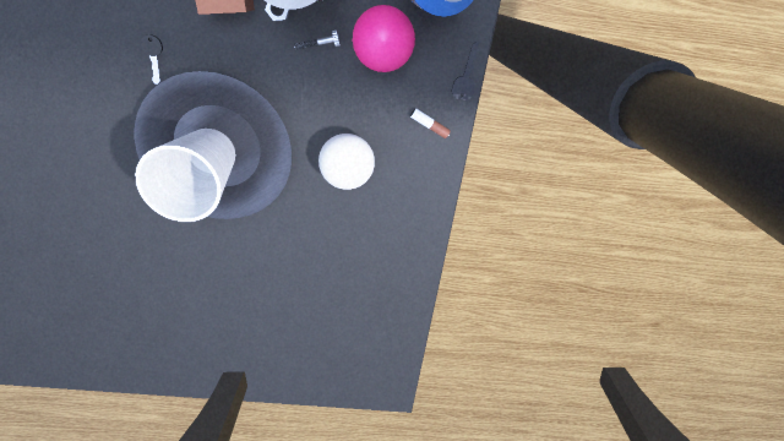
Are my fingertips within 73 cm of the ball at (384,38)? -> yes
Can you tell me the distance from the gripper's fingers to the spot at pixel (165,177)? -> The Euclidean distance from the gripper fingertips to the spot at pixel (165,177) is 39.7 cm.
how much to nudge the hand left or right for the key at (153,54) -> The left-right offset of the key at (153,54) with respect to the end effector is 23.4 cm to the left.
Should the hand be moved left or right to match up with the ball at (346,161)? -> Measured against the claw, the ball at (346,161) lies left.
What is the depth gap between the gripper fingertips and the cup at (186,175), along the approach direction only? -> The along-axis distance from the fingertips to the cup at (186,175) works out to 34.9 cm.
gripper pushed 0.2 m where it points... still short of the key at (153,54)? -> yes
